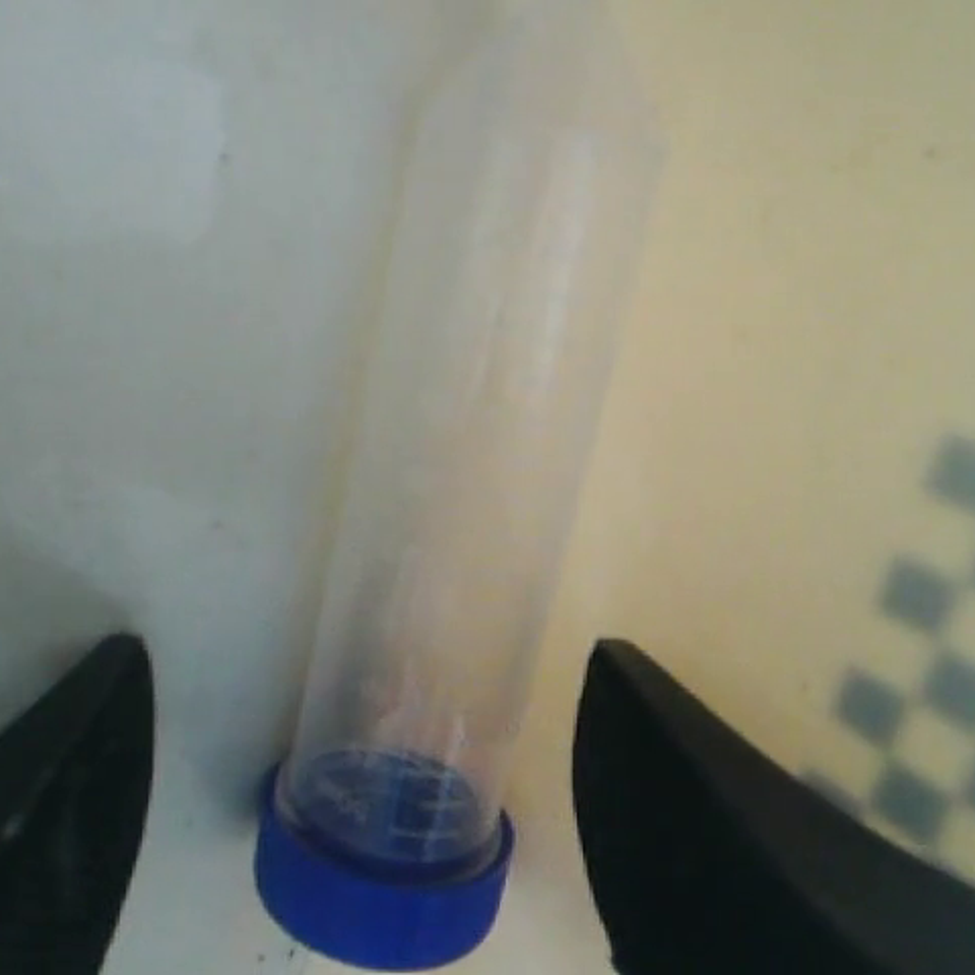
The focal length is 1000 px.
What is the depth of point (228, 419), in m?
0.118
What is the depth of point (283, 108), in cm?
10.6
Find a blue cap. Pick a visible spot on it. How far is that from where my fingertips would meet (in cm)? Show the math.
Where the fingertips would meet: at (372, 711), depth ≈ 12.0 cm
Blue cap: at (368, 919), depth ≈ 12.4 cm
Ahead = object depth - fingertip depth = 12.4 - 12.0 = 0.4 cm
Right of the fingertips ≈ 0.0 cm
Down from the fingertips ≈ 2.7 cm
Distance = sqrt(ahead^2 + right^2 + down^2) = sqrt(0.4^2 + 0.0^2 + 2.7^2) = 2.7 cm
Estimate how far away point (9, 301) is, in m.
0.100
